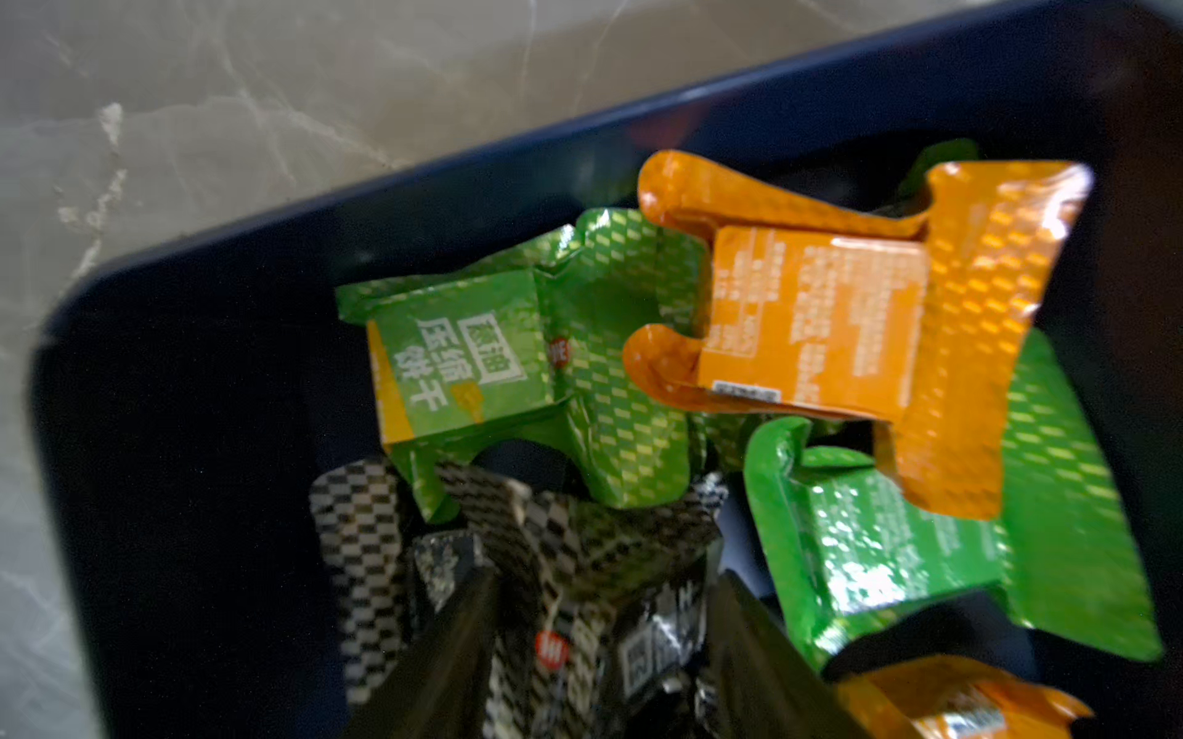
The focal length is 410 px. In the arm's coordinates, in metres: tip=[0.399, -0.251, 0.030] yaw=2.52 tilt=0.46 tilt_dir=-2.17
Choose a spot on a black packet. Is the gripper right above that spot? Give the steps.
Black packet: at (576, 549)
Where the gripper would land: (594, 592)
Gap right in the picture ≈ -0.003 m
Gap up in the picture ≈ 0.015 m
Picture right, in the arm's axes = (cos(yaw), sin(yaw)) = (cos(2.52), sin(2.52)) = (-0.813, 0.582)
Picture up, in the arm's axes = (-sin(yaw), cos(yaw)) = (-0.582, -0.813)
Move = gap right * picture right + gap up * picture up = -0.003 * (-0.813, 0.582) + 0.015 * (-0.582, -0.813) = (-0.006, -0.014) m
Target = tip + move = (0.399, -0.251) + (-0.006, -0.014) = (0.393, -0.265) m
Length of the move = sqrt((-0.006)^2 + (-0.014)^2) = 0.015 m
Lined up (within 0.02 m)? 0.015 < 0.02, so yes
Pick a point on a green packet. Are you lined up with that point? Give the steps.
Green packet: at (462, 359)
Where the gripper would land: (594, 592)
Gap right in the picture ≈ -0.030 m
Gap up in the picture ≈ 0.050 m
Picture right, in the arm's axes = (cos(yaw), sin(yaw)) = (cos(2.52), sin(2.52)) = (-0.813, 0.582)
Picture up, in the arm's axes = (-sin(yaw), cos(yaw)) = (-0.582, -0.813)
Move = gap right * picture right + gap up * picture up = -0.030 * (-0.813, 0.582) + 0.050 * (-0.582, -0.813) = (-0.005, -0.058) m
Target = tip + move = (0.399, -0.251) + (-0.005, -0.058) = (0.394, -0.309) m
Length of the move = sqrt((-0.005)^2 + (-0.058)^2) = 0.058 m
Lined up (within 0.02 m)? 0.058 >= 0.02, so no
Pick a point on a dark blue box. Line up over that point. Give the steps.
Dark blue box: at (191, 383)
Where the gripper would land: (594, 592)
Gap right in the picture ≈ -0.084 m
Gap up in the picture ≈ 0.045 m
Picture right, in the arm's axes = (cos(yaw), sin(yaw)) = (cos(2.52), sin(2.52)) = (-0.813, 0.582)
Picture up, in the arm's axes = (-sin(yaw), cos(yaw)) = (-0.582, -0.813)
Move = gap right * picture right + gap up * picture up = -0.084 * (-0.813, 0.582) + 0.045 * (-0.582, -0.813) = (0.042, -0.085) m
Target = tip + move = (0.399, -0.251) + (0.042, -0.085) = (0.441, -0.336) m
Length of the move = sqrt(0.042^2 + (-0.085)^2) = 0.095 m
Already lined up (within 0.02 m)? 0.095 >= 0.02, so no
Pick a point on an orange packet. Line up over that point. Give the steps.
Orange packet: at (833, 307)
Where the gripper would land: (594, 592)
Gap right in the picture ≈ 0.047 m
Gap up in the picture ≈ 0.060 m
Picture right, in the arm's axes = (cos(yaw), sin(yaw)) = (cos(2.52), sin(2.52)) = (-0.813, 0.582)
Picture up, in the arm's axes = (-sin(yaw), cos(yaw)) = (-0.582, -0.813)
Move = gap right * picture right + gap up * picture up = 0.047 * (-0.813, 0.582) + 0.060 * (-0.582, -0.813) = (-0.073, -0.021) m
Target = tip + move = (0.399, -0.251) + (-0.073, -0.021) = (0.326, -0.272) m
Length of the move = sqrt((-0.073)^2 + (-0.021)^2) = 0.076 m
Already lined up (within 0.02 m)? 0.076 >= 0.02, so no
